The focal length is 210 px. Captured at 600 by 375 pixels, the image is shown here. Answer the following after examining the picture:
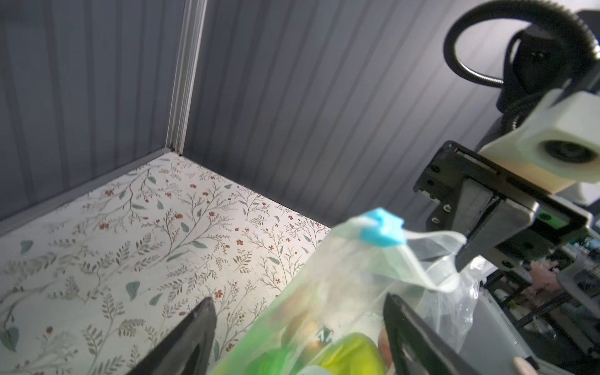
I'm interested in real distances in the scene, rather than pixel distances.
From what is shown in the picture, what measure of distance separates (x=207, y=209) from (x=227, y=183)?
0.132 meters

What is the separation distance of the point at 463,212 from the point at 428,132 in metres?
0.541

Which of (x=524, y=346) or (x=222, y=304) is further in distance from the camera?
(x=524, y=346)

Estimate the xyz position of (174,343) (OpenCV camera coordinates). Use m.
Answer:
(-0.040, 0.046, 0.067)

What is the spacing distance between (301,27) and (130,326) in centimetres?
66.5

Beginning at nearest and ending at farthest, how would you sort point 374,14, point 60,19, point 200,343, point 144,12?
point 200,343 → point 60,19 → point 144,12 → point 374,14

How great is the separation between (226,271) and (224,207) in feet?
0.613

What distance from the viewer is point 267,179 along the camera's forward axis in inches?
29.11

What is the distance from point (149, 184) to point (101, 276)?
0.786 feet

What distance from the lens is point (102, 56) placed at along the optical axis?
0.395 metres

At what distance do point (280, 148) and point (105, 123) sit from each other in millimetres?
427

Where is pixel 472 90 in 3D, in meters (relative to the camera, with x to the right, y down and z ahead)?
(0.447, -0.237, 0.546)

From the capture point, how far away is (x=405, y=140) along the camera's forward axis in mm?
622

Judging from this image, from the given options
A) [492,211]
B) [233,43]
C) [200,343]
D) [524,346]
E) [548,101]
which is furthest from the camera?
[524,346]

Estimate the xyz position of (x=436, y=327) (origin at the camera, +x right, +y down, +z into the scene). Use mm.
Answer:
(85, 81, 130)

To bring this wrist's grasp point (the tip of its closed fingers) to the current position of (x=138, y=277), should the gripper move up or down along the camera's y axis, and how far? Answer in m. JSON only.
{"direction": "down", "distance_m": 0.092}

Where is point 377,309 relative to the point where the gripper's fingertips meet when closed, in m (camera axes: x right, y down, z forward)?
(0.041, 0.008, 0.014)

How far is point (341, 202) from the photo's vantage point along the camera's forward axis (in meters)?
0.740

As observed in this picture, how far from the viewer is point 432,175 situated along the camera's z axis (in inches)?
7.25

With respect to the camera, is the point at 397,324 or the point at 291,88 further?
the point at 291,88

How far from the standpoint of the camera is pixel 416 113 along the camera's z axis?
58.7 centimetres

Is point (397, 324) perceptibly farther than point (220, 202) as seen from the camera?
No

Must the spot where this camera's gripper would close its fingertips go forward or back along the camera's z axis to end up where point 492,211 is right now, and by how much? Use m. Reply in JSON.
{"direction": "forward", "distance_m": 0.054}

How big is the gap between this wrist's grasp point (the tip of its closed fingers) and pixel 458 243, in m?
0.115

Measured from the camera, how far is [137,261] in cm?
37.6

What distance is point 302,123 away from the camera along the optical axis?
0.641 m

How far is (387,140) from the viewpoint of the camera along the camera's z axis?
62.8cm
